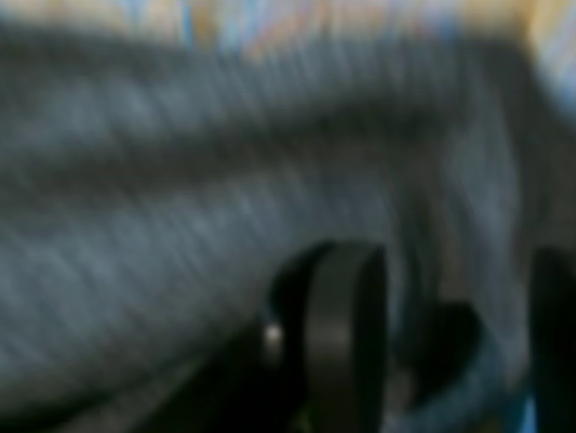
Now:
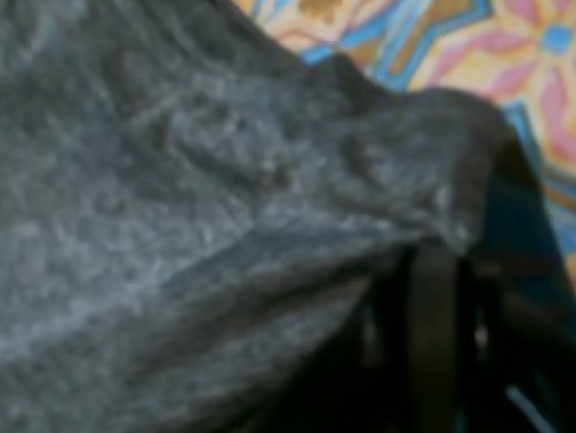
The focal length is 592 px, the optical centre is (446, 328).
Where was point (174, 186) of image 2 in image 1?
hidden
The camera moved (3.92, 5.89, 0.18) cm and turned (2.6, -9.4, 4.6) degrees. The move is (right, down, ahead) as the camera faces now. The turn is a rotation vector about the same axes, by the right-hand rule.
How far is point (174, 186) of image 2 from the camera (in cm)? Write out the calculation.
In image 1: hidden, so can't triangulate
Depth by eye: about 15.1 cm
